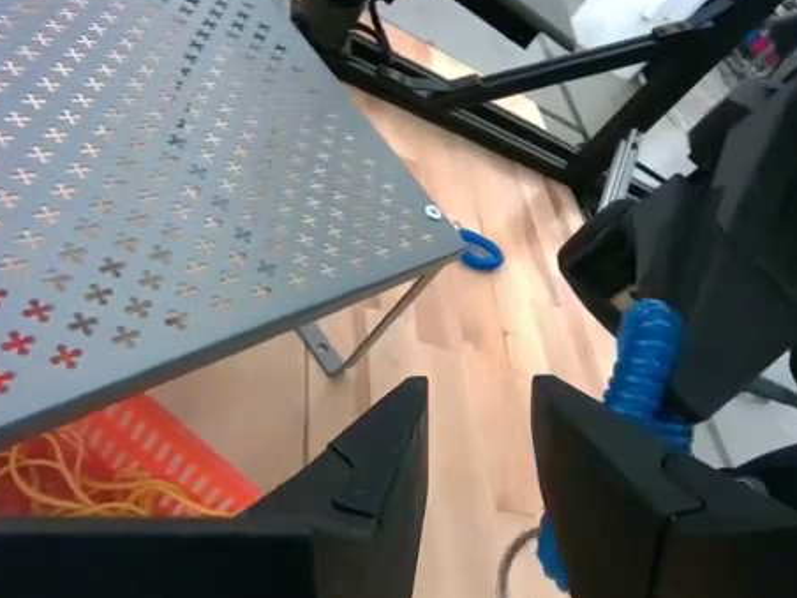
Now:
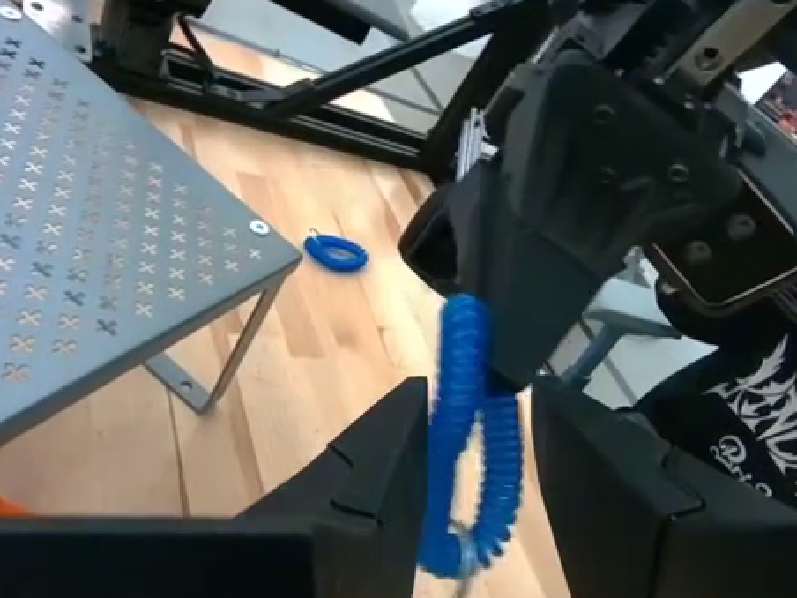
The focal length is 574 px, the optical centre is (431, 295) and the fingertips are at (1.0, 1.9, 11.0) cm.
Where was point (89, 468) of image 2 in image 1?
[226, 404]
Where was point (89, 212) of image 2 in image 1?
[261, 175]
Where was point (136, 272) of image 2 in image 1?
[294, 242]
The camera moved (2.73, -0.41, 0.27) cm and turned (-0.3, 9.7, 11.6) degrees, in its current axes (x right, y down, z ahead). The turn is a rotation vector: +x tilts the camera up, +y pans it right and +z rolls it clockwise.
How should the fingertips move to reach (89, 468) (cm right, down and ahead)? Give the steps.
Same point in image 1: (226, 404)
Lens distortion: too large to triangulate
Estimated depth ≈ 28.6 cm
Right of the camera ≈ -17.3 cm
Down from the camera ≈ 8.7 cm
From the fingertips = (right, down, depth) − fingertips = (-17.3, 8.7, 28.6) − (1.0, 1.9, 11.0) = (-18.3, 6.8, 17.6) cm
Would the fingertips close on that exact spot? no
